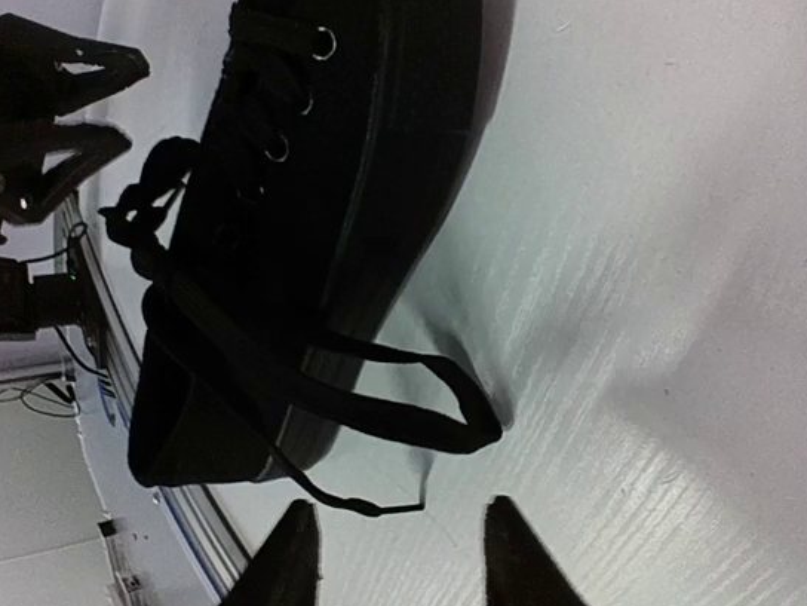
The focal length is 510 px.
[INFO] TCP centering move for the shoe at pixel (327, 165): left 2.1 centimeters and up 5.2 centimeters
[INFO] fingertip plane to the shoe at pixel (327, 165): 6.3 centimeters
